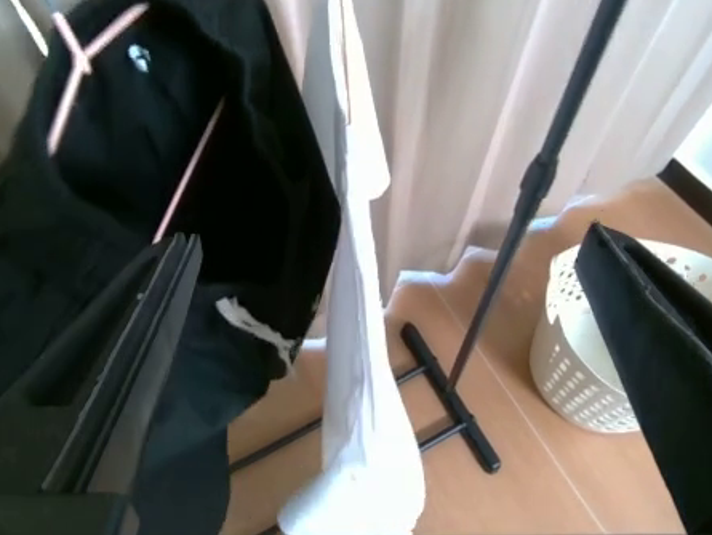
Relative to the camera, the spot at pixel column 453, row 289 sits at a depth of 143.1 cm.
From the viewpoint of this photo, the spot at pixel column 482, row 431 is 120.8 cm away.
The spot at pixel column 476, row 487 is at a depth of 115.6 cm.
